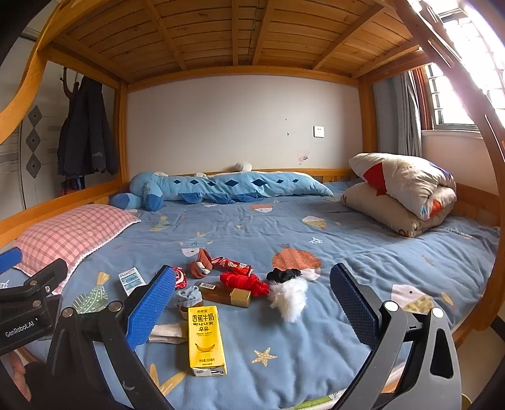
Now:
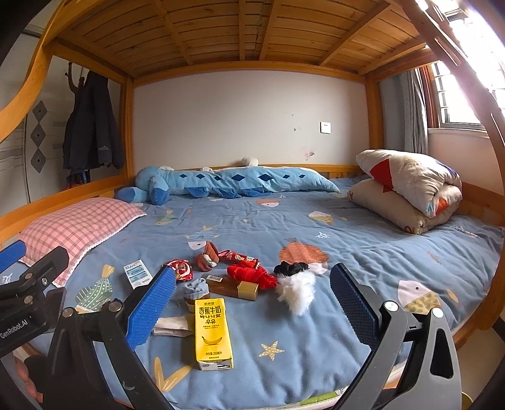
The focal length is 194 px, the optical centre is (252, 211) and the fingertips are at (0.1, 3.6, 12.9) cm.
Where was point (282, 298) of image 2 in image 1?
[275, 305]
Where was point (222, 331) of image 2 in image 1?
[215, 339]
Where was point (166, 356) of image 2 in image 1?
[161, 362]
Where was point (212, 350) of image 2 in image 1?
[205, 357]
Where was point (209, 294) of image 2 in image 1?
[203, 302]
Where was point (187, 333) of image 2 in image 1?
[181, 340]
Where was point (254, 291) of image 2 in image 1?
[247, 298]
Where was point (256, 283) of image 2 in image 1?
[249, 290]
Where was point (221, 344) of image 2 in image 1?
[214, 351]
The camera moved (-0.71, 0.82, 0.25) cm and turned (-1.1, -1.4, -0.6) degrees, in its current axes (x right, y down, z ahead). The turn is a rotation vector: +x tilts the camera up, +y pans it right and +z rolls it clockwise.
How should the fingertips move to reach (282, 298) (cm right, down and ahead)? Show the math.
Same point in image 1: (275, 305)
Lens distortion: small
Without the rotation = (275, 305) rotated by (1.1, 1.4, 0.6) degrees = (279, 301)
Shift in x = 279 - 282 = -3 px, too small to triangulate
Depth by eye: about 32.6 cm
Right of the camera: about 5.6 cm
Down from the camera: about 15.8 cm
From the fingertips = (right, down, depth) - fingertips = (5.6, 15.8, 32.6) - (0.1, 3.6, 12.9) = (5.5, 12.2, 19.7) cm
Between the fingers? no
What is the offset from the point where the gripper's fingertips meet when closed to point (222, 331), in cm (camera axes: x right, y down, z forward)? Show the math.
Same point in image 1: (215, 339)
Lens distortion: too large to triangulate
Depth by eye: about 23.4 cm
Right of the camera: about -4.2 cm
Down from the camera: about 17.0 cm
From the fingertips = (right, down, depth) - fingertips = (-4.2, 17.0, 23.4) - (0.1, 3.6, 12.9) = (-4.3, 13.4, 10.5) cm
Between the fingers? no
